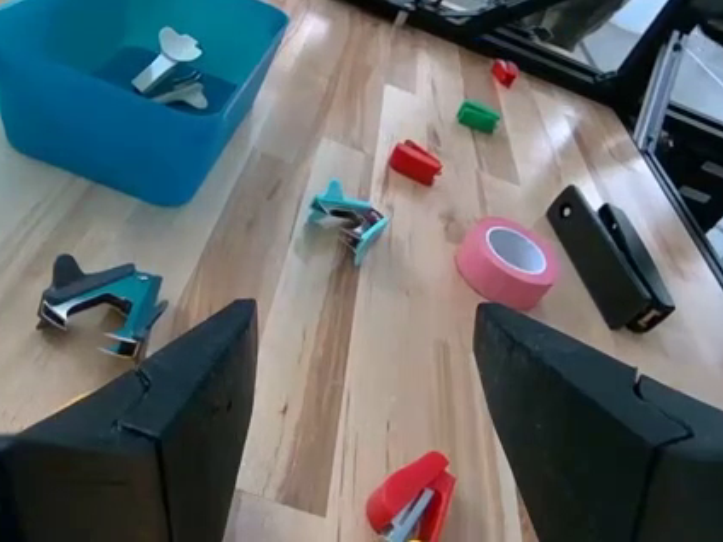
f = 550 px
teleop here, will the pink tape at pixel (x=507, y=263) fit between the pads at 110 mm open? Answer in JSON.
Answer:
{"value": true}
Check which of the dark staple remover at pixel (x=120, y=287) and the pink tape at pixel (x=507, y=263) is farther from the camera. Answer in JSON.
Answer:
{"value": "pink tape"}
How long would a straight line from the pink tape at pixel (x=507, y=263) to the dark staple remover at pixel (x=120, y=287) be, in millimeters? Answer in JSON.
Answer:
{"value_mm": 226}
